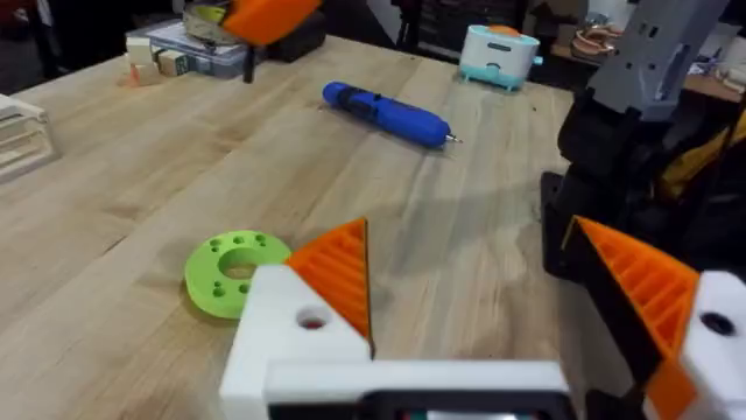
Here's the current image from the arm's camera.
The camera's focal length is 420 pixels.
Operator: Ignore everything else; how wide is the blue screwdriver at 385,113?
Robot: Approx. 43 mm
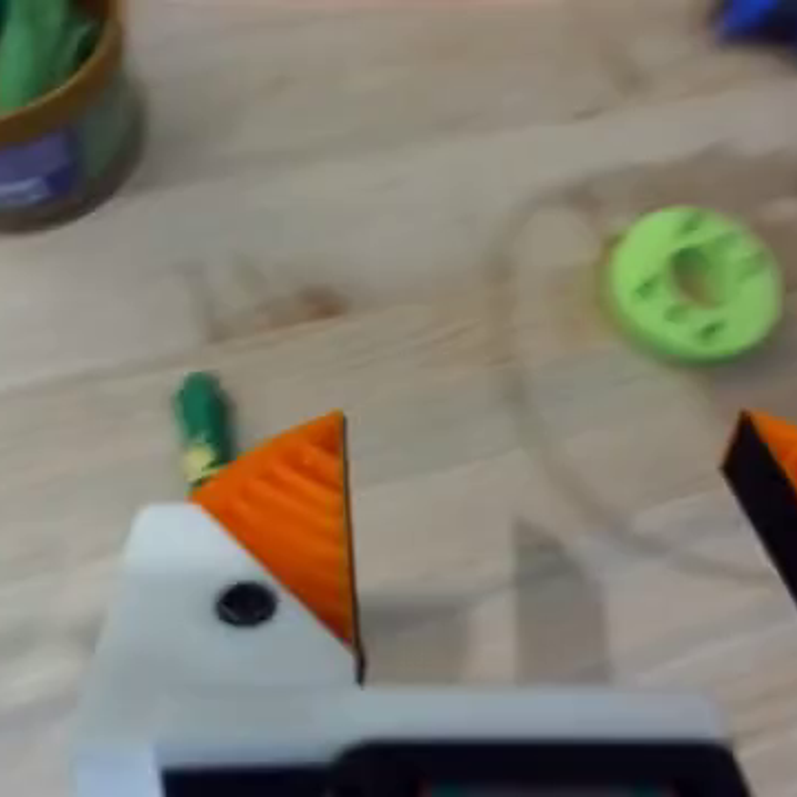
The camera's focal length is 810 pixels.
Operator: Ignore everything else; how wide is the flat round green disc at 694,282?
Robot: Approx. 96 mm
